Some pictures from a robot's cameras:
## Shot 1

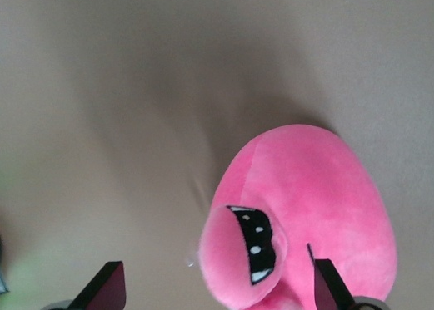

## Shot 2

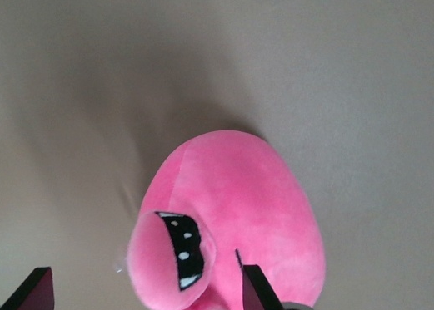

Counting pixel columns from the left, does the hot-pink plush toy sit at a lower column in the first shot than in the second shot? No
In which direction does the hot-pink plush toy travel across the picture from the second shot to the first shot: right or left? Right
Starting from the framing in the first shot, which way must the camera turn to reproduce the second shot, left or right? Right
